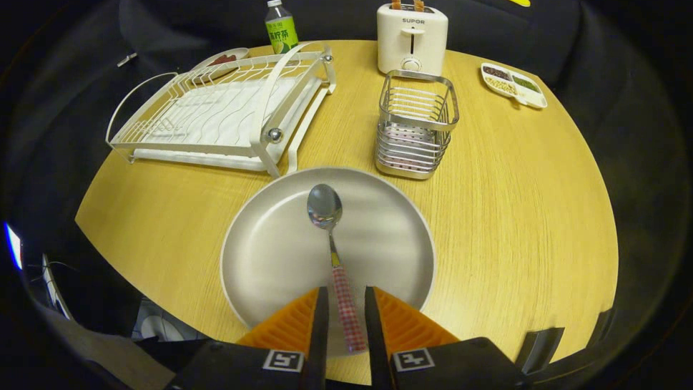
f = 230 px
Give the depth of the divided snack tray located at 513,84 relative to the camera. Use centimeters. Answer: 34.2 cm
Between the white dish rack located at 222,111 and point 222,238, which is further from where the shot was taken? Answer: the white dish rack located at 222,111
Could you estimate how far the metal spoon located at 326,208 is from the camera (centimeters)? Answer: 21.7 cm
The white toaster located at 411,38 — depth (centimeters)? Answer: 28.2 cm
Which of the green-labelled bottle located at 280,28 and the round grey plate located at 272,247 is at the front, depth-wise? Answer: the round grey plate
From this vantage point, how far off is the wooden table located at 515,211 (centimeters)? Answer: 21.7 cm
